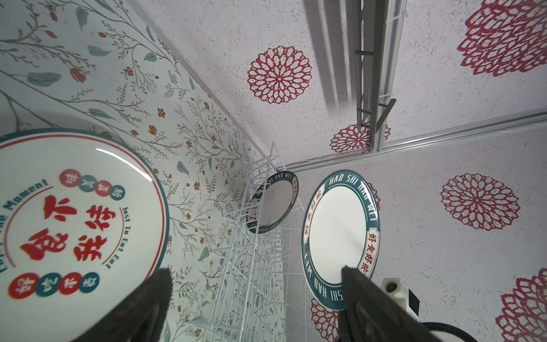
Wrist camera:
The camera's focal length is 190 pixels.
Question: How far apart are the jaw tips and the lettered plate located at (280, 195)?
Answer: 41.6 centimetres.

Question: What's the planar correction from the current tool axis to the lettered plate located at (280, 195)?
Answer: Right by 6.4 centimetres, down by 19.5 centimetres.

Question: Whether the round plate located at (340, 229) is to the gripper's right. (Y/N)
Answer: Y.

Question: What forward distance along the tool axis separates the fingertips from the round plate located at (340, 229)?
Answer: 15.5 centimetres.

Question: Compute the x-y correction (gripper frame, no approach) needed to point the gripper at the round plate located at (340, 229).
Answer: Right by 12.8 centimetres, down by 11.6 centimetres.

